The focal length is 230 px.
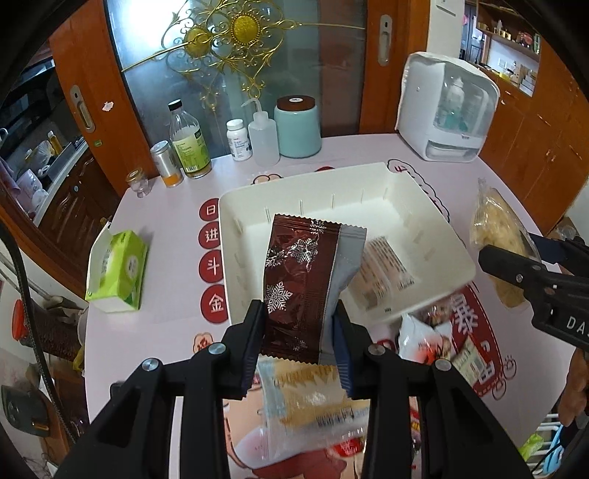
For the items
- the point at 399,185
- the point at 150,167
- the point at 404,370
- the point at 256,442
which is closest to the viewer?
the point at 404,370

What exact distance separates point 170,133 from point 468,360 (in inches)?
26.72

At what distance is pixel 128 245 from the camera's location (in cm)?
31.3

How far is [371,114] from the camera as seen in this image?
54.8cm

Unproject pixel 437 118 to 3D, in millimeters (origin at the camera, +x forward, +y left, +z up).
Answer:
(384, -339, 306)

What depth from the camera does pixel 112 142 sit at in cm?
40.8

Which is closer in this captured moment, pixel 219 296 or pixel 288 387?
pixel 288 387

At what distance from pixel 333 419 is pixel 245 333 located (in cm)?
17.7

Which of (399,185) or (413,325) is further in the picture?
(399,185)

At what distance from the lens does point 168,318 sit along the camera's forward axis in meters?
0.30

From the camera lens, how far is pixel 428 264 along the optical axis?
32.5cm

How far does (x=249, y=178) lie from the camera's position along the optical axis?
1.554 ft

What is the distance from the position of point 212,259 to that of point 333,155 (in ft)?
1.21

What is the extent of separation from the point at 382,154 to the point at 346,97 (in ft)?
0.64

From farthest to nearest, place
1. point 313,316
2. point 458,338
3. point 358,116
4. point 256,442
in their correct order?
point 358,116 > point 458,338 > point 256,442 > point 313,316

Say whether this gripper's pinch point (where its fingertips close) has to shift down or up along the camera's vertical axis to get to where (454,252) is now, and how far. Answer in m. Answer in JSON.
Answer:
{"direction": "up", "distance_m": 0.031}

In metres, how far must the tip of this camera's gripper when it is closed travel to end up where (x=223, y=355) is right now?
0.06

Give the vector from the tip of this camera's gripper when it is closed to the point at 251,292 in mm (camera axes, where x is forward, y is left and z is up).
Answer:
(190, 59, -26)

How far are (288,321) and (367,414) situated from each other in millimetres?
173

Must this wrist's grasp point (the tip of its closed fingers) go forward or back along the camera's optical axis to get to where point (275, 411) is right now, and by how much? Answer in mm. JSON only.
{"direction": "forward", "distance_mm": 71}

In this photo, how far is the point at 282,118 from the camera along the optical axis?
0.43 meters

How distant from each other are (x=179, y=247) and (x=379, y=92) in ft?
2.08

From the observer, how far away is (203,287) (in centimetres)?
33.3

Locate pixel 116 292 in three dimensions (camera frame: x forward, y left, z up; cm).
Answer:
(26.3, 26.7, -6.5)

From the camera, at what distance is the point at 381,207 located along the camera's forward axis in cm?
40.5

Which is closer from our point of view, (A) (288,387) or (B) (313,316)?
(B) (313,316)

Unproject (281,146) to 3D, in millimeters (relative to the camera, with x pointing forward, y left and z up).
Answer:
(487, 26, 238)
